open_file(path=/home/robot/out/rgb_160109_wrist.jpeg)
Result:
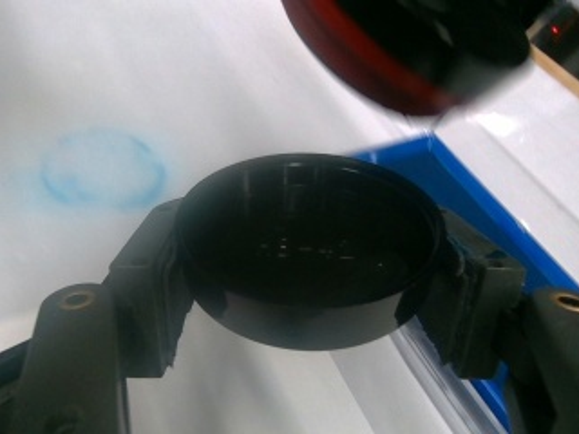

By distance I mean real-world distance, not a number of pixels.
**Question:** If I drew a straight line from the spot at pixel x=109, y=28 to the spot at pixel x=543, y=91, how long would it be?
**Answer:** From the spot at pixel x=109, y=28 to the spot at pixel x=543, y=91 it is 34.0 centimetres.

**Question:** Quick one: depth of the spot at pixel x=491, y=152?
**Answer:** From where the picture was taken, the spot at pixel x=491, y=152 is about 26.0 centimetres away.

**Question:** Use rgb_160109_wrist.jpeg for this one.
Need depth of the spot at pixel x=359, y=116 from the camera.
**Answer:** Along the camera's viewing axis, the spot at pixel x=359, y=116 is 23.7 centimetres out.

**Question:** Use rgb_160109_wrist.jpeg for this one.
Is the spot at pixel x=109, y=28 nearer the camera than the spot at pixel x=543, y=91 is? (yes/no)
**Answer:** Yes

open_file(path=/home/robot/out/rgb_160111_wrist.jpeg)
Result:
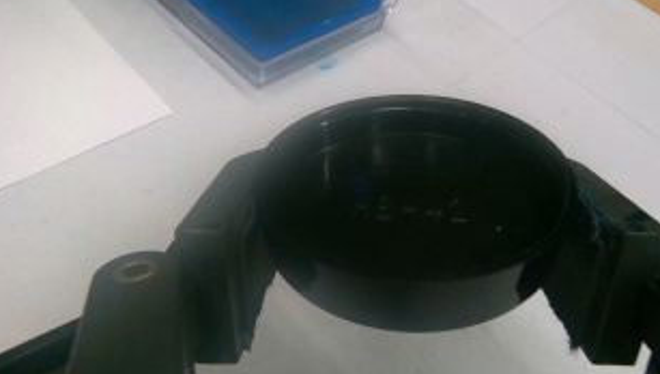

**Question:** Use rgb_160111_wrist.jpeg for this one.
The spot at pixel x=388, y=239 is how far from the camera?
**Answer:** The depth of the spot at pixel x=388, y=239 is 8.0 centimetres.

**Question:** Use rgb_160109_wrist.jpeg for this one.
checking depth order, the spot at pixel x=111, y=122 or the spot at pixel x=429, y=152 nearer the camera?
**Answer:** Between the spot at pixel x=111, y=122 and the spot at pixel x=429, y=152, the lens is nearest to the spot at pixel x=111, y=122.

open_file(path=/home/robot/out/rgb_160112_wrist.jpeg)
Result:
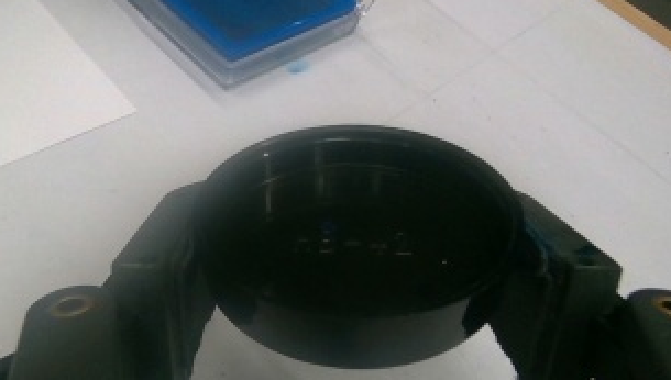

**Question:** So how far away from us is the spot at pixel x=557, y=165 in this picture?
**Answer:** From the lens, the spot at pixel x=557, y=165 is about 23.2 centimetres away.

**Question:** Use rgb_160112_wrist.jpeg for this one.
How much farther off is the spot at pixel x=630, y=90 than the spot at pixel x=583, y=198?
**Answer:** Behind the spot at pixel x=583, y=198, at a greater camera distance, sits the spot at pixel x=630, y=90, by 7.5 centimetres.

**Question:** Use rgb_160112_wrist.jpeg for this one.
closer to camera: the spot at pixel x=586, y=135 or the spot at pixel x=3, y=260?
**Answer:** Of the spot at pixel x=586, y=135 and the spot at pixel x=3, y=260, the camera is closer to the spot at pixel x=3, y=260.

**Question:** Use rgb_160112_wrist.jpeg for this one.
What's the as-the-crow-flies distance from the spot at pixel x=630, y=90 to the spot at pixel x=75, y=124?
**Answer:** A straight line from the spot at pixel x=630, y=90 to the spot at pixel x=75, y=124 would be 30.2 centimetres long.

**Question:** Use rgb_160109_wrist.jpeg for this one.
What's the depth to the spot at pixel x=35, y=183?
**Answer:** The spot at pixel x=35, y=183 sits 14.5 centimetres from the camera.

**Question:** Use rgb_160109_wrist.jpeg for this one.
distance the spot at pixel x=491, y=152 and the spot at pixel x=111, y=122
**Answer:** As the crow flies, the spot at pixel x=491, y=152 to the spot at pixel x=111, y=122 is 22.8 centimetres.

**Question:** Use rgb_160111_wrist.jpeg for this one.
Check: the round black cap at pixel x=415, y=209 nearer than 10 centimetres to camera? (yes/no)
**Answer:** Yes

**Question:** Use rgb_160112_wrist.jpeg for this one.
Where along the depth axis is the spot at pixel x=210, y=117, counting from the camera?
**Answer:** In camera coordinates, the spot at pixel x=210, y=117 has a depth of 18.2 centimetres.

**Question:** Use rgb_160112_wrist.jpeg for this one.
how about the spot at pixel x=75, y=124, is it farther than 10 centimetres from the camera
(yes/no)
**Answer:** Yes

